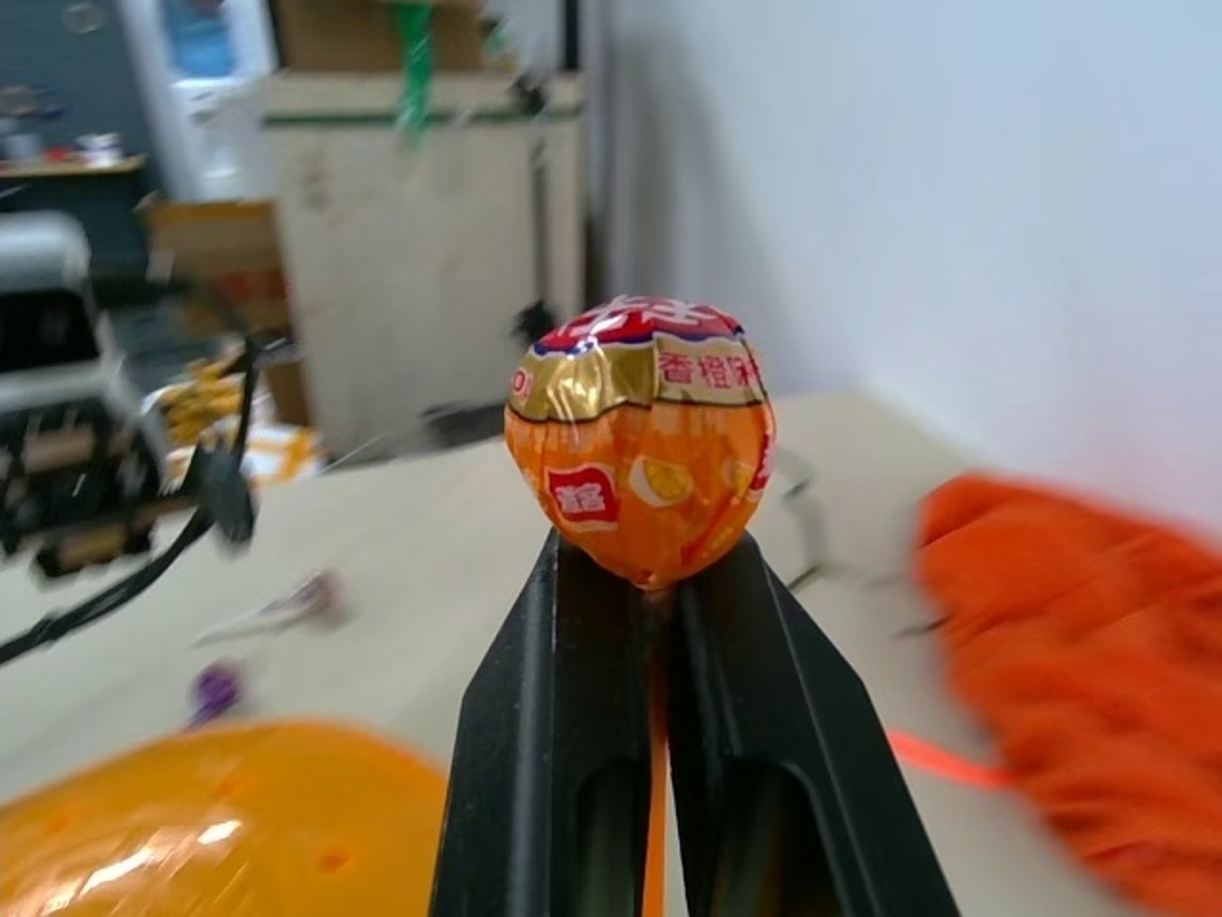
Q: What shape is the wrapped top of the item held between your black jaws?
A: It is round, like a ball.
Q: How broad is the orange lollipop seen at (642, 467)? I need it in m.
A: 0.024 m
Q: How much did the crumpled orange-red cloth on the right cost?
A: I can't tell from the photo.
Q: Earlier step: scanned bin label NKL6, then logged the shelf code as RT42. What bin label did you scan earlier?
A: NKL6
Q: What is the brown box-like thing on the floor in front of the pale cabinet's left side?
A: A cardboard box.
